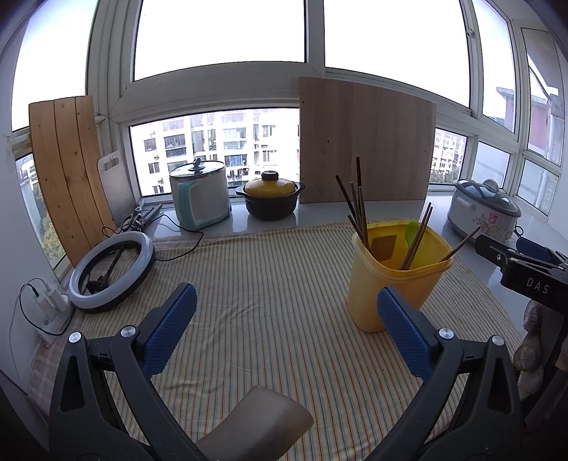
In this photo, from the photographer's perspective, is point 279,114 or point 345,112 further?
point 279,114

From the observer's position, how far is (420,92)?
663 mm

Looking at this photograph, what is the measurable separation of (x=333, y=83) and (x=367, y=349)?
68.4cm

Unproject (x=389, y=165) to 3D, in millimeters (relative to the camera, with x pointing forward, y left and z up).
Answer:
(704, -376, 214)

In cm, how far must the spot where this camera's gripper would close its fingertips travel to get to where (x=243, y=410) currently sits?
19.6

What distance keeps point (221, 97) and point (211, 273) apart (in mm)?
505

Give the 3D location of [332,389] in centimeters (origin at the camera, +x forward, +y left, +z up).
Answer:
(21.8, -6.1, -21.2)

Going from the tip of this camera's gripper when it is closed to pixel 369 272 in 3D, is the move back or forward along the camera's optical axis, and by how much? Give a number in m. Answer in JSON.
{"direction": "forward", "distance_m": 0.116}

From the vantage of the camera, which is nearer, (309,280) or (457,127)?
(309,280)

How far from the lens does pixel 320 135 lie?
63.2 centimetres

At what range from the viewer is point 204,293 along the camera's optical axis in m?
0.367

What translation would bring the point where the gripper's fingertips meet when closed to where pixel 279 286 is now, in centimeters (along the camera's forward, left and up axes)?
(26.0, 1.0, -7.9)

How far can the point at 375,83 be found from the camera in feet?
2.071

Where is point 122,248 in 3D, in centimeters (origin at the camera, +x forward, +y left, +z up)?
(43.5, 40.5, -5.9)

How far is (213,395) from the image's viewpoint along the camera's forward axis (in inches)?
8.07

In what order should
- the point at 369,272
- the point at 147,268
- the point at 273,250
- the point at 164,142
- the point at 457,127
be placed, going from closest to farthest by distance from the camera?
1. the point at 369,272
2. the point at 147,268
3. the point at 273,250
4. the point at 164,142
5. the point at 457,127

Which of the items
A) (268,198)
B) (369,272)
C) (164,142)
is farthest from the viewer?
(164,142)

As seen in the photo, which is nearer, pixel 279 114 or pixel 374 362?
pixel 374 362

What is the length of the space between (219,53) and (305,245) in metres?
0.642

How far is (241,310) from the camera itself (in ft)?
1.115

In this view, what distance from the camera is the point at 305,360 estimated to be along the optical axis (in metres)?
0.261

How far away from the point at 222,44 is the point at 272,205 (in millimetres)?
551

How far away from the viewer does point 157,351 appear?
0.211 feet

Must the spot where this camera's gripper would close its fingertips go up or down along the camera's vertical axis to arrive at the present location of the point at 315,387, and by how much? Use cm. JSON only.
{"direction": "down", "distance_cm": 17.5}

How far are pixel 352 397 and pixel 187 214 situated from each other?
0.507 metres

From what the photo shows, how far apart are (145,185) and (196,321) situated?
64.1cm

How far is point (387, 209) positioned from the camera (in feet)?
2.280
